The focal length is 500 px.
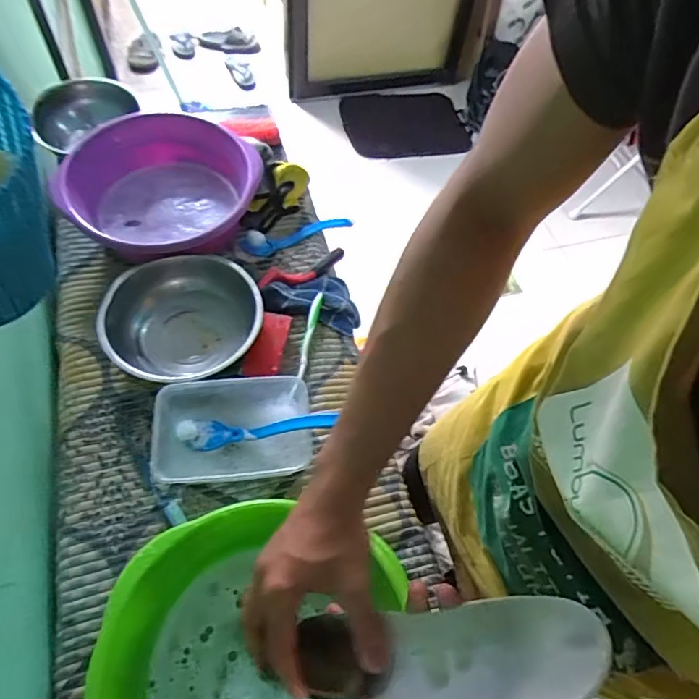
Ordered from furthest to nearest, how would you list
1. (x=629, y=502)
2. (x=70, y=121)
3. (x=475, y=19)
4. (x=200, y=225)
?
(x=475, y=19), (x=70, y=121), (x=200, y=225), (x=629, y=502)

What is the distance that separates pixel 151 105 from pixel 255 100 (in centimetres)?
51.9

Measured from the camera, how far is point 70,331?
27.95 inches

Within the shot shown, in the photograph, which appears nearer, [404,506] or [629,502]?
[629,502]

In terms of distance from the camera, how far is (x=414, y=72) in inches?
92.63

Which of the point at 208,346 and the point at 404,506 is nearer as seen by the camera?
the point at 404,506

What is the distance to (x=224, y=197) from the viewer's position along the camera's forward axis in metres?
0.827

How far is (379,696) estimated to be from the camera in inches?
14.67

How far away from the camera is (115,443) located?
2.044 ft

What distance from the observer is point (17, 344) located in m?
0.539

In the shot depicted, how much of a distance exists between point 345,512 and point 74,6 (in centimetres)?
193.3

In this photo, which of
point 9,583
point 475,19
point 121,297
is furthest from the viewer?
point 475,19

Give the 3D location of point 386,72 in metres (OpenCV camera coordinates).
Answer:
(0.172, -1.279, 2.325)

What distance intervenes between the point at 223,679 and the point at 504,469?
33.1cm

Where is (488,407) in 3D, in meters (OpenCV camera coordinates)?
(0.149, 0.063, 0.541)

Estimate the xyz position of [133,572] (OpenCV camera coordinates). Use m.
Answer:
(-0.193, 0.199, 0.450)

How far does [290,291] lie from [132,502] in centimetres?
35.0

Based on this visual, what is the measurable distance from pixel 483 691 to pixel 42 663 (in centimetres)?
45.8

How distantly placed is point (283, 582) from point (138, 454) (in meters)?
0.324

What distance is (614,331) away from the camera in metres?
0.259

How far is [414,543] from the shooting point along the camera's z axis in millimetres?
602

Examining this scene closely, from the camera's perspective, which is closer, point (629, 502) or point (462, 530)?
point (629, 502)

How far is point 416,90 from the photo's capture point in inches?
92.54
